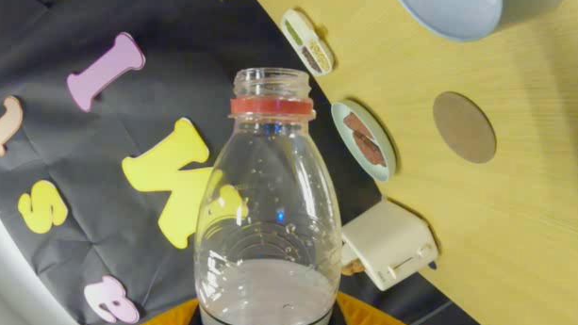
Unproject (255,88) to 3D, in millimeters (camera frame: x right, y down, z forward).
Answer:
(-11, -29, 103)

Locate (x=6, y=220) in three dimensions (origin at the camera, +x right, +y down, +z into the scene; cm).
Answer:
(-126.5, 28.4, 92.8)

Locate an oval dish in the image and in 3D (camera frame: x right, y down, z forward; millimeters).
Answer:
[307, 41], at (40, -265, 551)

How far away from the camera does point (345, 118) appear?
2.017 ft

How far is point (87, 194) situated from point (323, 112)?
0.835m

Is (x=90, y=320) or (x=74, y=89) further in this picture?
(x=90, y=320)

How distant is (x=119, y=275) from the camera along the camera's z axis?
0.924 metres

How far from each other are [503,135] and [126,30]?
3.327 feet

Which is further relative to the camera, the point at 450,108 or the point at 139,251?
the point at 139,251

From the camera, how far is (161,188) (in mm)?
869

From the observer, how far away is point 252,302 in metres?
0.093

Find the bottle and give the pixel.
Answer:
(267, 251)

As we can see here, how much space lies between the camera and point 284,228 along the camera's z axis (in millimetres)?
95

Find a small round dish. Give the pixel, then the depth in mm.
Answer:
(364,139), 591 mm

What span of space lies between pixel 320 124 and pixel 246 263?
0.735 m

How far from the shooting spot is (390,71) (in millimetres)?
419

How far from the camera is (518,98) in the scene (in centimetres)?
21.0

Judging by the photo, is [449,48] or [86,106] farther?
[86,106]

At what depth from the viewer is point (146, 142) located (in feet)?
2.796

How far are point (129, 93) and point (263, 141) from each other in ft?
2.952
